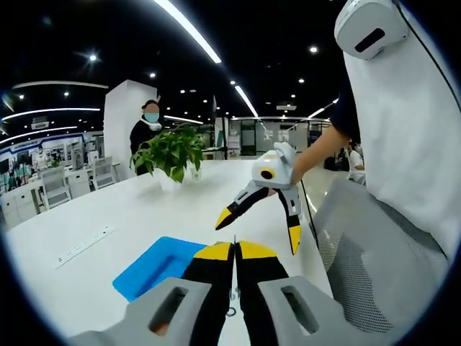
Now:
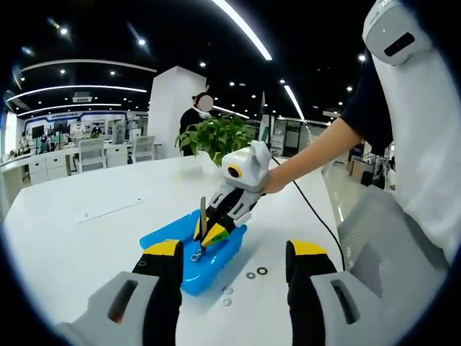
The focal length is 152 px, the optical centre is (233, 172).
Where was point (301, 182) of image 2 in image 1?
hidden
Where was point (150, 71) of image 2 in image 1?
[102, 88]
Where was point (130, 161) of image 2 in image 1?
[92, 187]
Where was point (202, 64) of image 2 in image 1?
[152, 75]
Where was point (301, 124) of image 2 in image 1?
[255, 121]
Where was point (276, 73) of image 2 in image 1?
[226, 74]
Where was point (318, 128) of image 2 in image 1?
[272, 123]
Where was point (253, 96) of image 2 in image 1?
[205, 100]
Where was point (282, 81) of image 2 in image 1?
[232, 82]
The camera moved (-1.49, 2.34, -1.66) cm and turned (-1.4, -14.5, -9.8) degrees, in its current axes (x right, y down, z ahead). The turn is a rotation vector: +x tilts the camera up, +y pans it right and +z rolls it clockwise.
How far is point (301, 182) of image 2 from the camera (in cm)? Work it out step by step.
Match in image 1: hidden, so can't triangulate
Depth by eye ≈ 80.0 cm
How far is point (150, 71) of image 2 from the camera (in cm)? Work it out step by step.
Match in image 1: (102, 88)
Lens distortion: too large to triangulate
Depth by eye ≈ 297.8 cm
